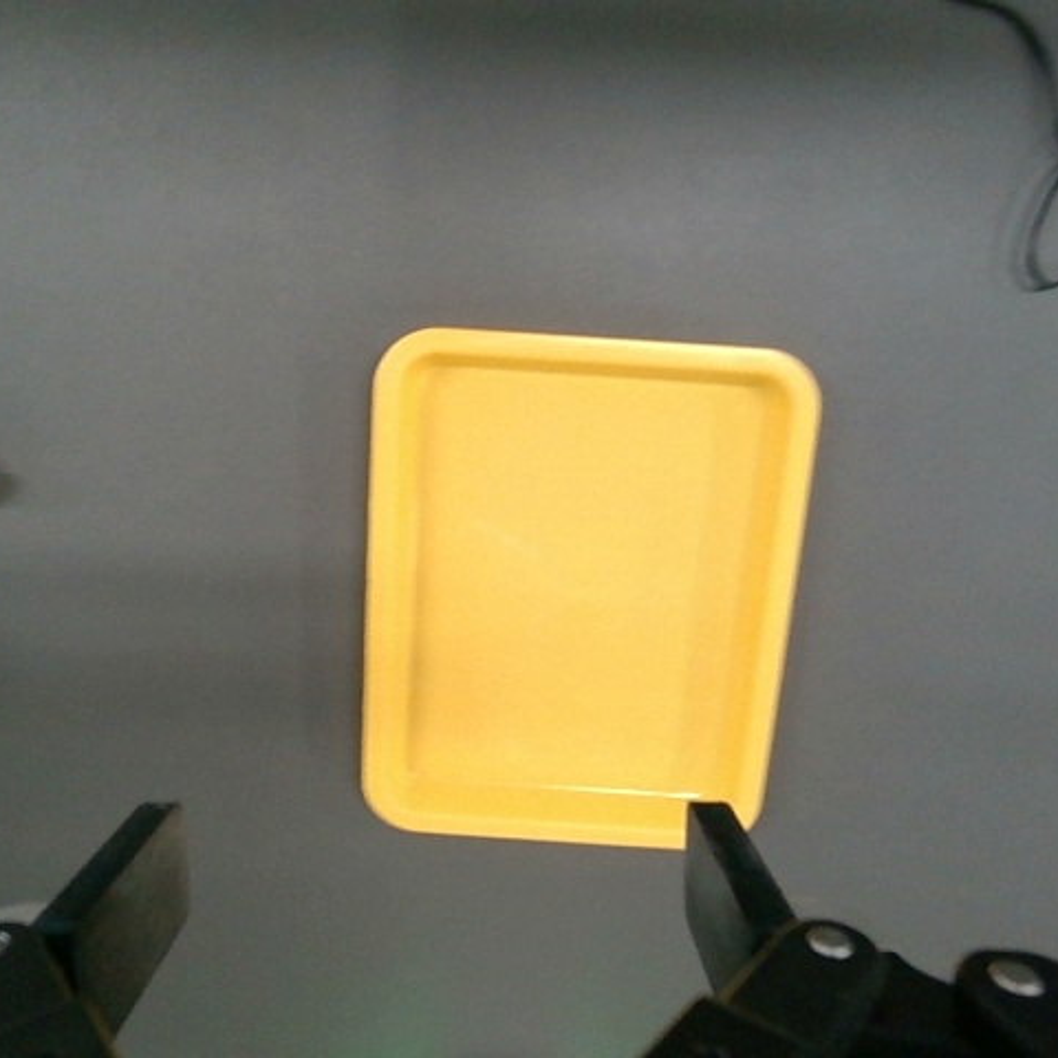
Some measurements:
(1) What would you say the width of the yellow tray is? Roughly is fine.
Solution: 267 millimeters
